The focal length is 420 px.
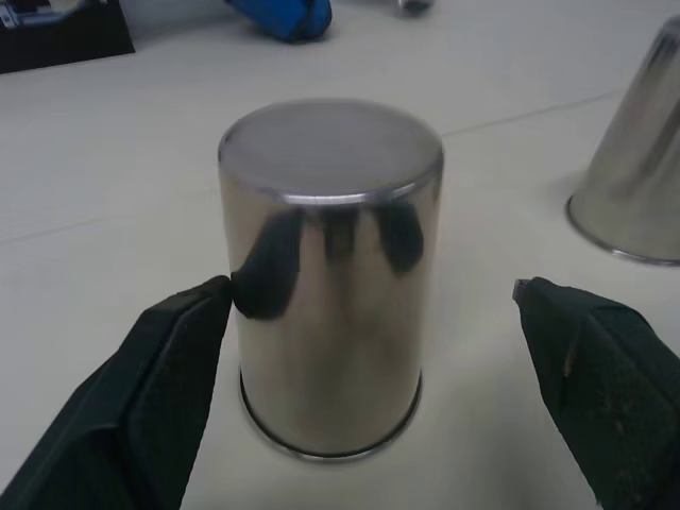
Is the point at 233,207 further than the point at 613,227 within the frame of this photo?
No

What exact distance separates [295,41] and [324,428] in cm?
39.1

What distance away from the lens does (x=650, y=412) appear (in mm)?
58

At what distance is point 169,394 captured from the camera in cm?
6.6

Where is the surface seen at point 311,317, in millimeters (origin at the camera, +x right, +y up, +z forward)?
(-6, -13, 90)

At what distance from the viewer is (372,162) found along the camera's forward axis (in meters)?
0.09

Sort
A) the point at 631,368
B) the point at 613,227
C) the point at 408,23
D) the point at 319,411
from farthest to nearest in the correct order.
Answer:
the point at 408,23 > the point at 613,227 > the point at 319,411 > the point at 631,368

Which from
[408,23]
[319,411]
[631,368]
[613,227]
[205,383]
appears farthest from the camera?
[408,23]

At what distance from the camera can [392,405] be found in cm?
11.4

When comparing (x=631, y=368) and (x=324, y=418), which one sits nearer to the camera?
(x=631, y=368)

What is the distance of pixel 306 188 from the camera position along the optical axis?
7.9cm

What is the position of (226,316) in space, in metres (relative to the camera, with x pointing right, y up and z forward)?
(-0.027, -0.014, 0.099)

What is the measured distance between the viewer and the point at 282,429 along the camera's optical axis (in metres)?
0.12

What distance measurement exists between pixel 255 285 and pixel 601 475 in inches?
2.85

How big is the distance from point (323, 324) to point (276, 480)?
0.05 m

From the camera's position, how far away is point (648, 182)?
159mm

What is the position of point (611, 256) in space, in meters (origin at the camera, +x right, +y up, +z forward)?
(0.119, 0.000, 0.181)

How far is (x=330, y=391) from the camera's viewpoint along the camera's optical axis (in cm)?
10.2

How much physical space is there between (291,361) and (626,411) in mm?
65

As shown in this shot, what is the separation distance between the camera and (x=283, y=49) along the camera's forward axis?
393 millimetres

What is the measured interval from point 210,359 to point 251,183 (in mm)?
37

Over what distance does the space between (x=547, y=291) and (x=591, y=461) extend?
32mm

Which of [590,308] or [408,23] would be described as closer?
[590,308]
